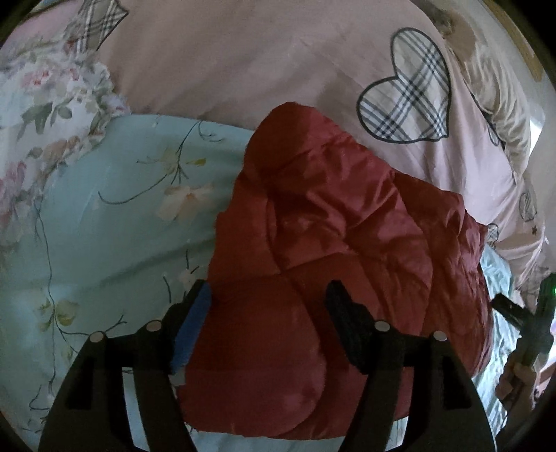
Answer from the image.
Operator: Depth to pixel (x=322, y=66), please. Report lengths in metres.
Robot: 0.223
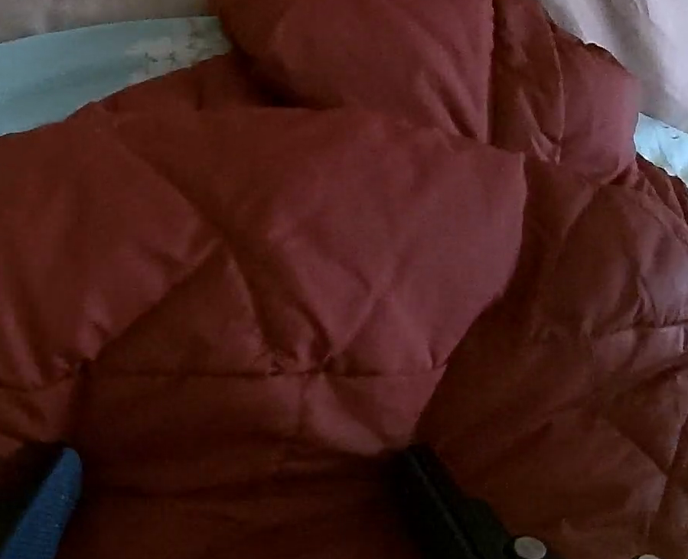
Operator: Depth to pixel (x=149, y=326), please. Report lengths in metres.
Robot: 0.092
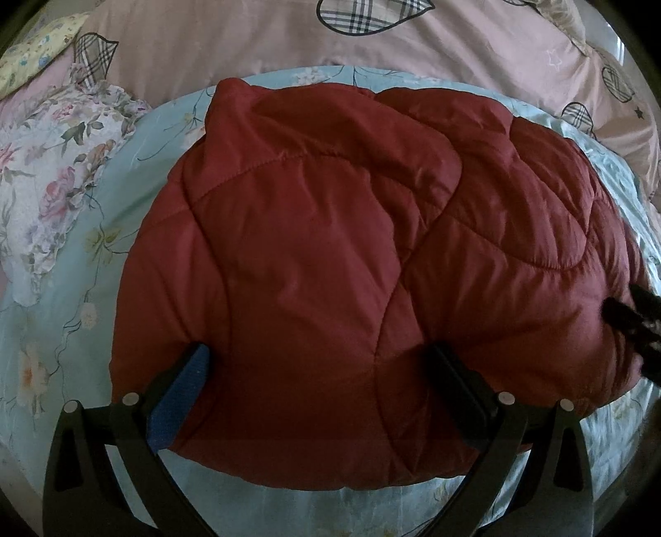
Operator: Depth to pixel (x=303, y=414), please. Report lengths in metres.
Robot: 0.093
